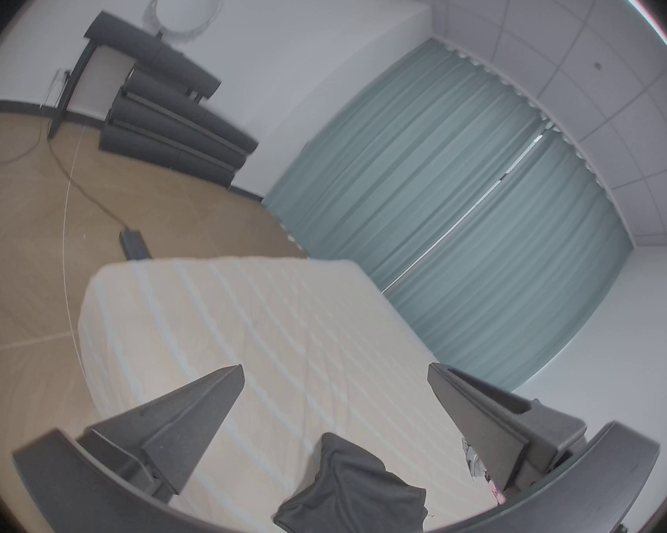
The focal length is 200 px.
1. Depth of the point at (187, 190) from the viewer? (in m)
1.252 metres
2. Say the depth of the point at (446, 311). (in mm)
1605 millimetres
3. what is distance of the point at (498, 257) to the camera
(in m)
1.421 metres
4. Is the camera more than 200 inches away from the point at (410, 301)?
no
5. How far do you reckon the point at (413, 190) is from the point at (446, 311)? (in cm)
110.8 centimetres
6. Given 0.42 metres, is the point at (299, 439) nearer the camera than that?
yes
